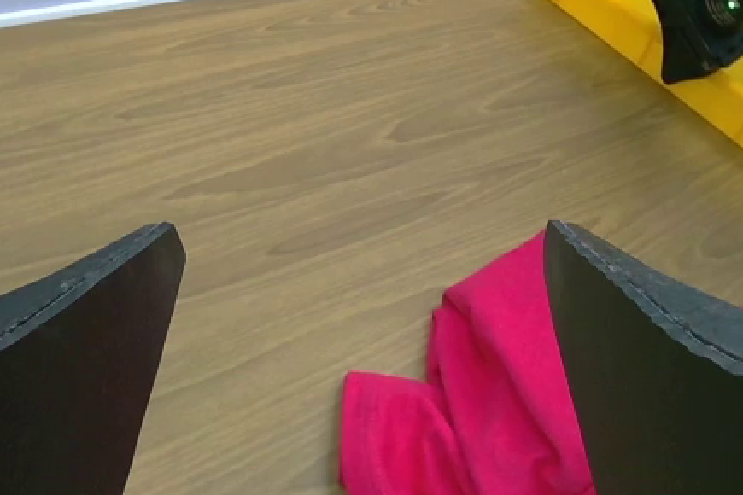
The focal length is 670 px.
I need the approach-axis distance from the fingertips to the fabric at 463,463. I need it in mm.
15 mm

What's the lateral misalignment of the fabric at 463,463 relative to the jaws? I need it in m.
0.046 m right

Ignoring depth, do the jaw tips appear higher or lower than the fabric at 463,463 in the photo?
higher

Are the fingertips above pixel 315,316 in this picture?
yes

